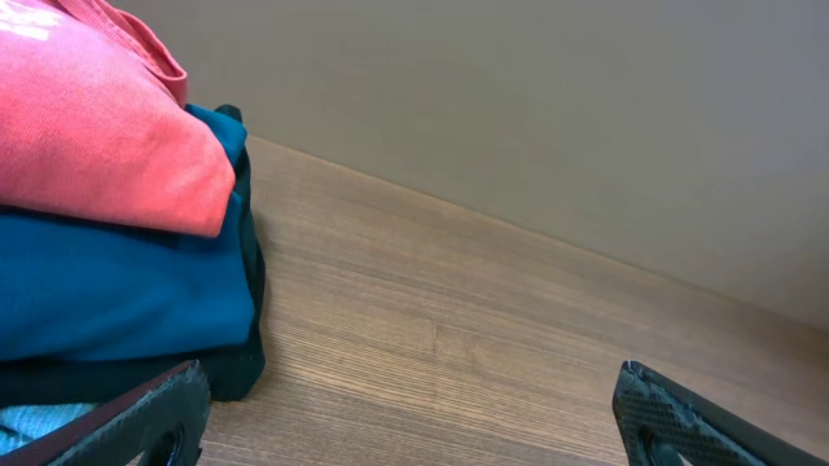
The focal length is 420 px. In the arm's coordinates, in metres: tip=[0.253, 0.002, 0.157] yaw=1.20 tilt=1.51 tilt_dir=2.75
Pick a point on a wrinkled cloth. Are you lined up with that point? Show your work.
Wrinkled cloth: pixel (119, 291)
Going straight down, the gripper lands: below the picture
Error right in the picture ≈ -0.109 m
Error up in the picture ≈ 0.080 m
Picture right, in the arm's axes = (cos(yaw), sin(yaw)) = (cos(1.20), sin(1.20)) = (0.362, 0.932)
Picture up, in the arm's axes = (-sin(yaw), cos(yaw)) = (-0.932, 0.362)
Move = error right × picture right + error up × picture up = -0.109 × (0.362, 0.932) + 0.080 × (-0.932, 0.362) = (-0.114, -0.073) m
Target = tip + move = (0.253, 0.002) + (-0.114, -0.073) = (0.139, -0.071) m
Distance to move = √((-0.114)² + (-0.073)²) = 0.135 m
Lined up (within 0.02 m)? 0.135 ≥ 0.02, so no
